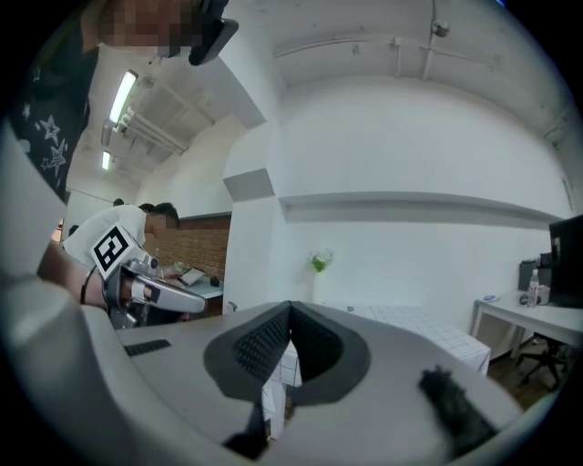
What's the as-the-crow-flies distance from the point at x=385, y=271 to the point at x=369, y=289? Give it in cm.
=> Approx. 13.0 cm
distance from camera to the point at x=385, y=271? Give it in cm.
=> Approx. 62.7 cm
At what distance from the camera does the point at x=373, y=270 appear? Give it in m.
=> Approx. 0.652 m
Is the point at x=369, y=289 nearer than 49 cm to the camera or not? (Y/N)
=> N
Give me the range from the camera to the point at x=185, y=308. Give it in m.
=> Approx. 0.147 m
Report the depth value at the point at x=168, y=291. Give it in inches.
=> Approx. 5.3 in
